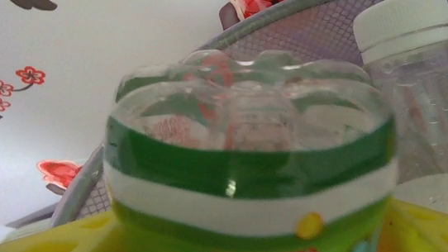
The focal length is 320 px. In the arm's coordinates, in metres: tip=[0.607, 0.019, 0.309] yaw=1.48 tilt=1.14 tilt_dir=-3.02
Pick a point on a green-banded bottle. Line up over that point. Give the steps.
Green-banded bottle: pixel (250, 167)
Where the gripper would land: (258, 219)
Gap right in the image ≈ 0.011 m, after correcting for the viewing angle (in raw pixels, the point is left of the landing spot)
Gap up in the image ≈ 0.004 m
Image right, in the arm's axes = (cos(yaw), sin(yaw)) = (cos(1.48), sin(1.48)) = (0.091, 0.996)
Image up, in the arm's axes = (-sin(yaw), cos(yaw)) = (-0.996, 0.091)
Move = gap right × image right + gap up × image up = 0.011 × (0.091, 0.996) + 0.004 × (-0.996, 0.091) = (-0.003, 0.011) m
Target = tip + move = (0.607, 0.019) + (-0.003, 0.011) = (0.604, 0.030) m
Distance to move = √((-0.003)² + 0.011²) = 0.011 m
Lined up before moving (within 0.02 m)? 0.011 < 0.02, so yes
